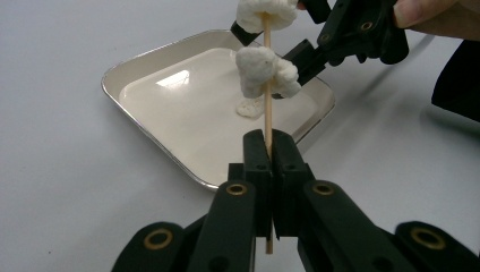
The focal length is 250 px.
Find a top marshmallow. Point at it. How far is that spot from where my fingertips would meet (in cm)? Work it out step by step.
Where the fingertips would meet: pixel (261, 152), depth ≈ 11.4 cm
Top marshmallow: pixel (279, 14), depth ≈ 11.5 cm
Forward = object depth − fingertip depth = 11.5 − 11.4 = 0.1 cm
Right of the fingertips ≈ 0.9 cm
Down from the fingertips ≈ -6.5 cm
Straight-line distance = √(forward² + right² + down²) = √(0.1² + 0.9² + (-6.5)²) = 6.6 cm
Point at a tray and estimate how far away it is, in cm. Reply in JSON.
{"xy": [172, 87], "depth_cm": 21.5}
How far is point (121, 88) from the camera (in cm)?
20.3
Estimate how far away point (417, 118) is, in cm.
23.7
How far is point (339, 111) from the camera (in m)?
0.228
